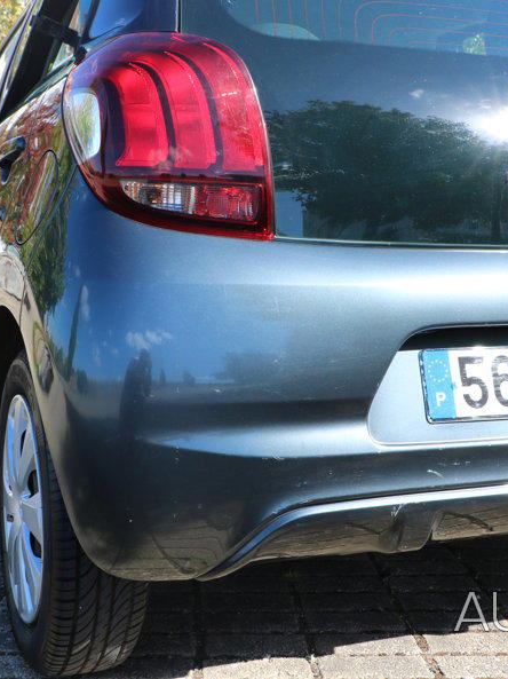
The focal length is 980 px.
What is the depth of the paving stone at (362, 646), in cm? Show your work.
Edges: (317, 646), (418, 644)
True size ≈ 25.7 cm
Apparent size = √((418 - 317)² + (646 - 644)²) = 101 px
Distance = focal length · true size / apparent size = 980 · 25.7 / 101 = 249.4 cm
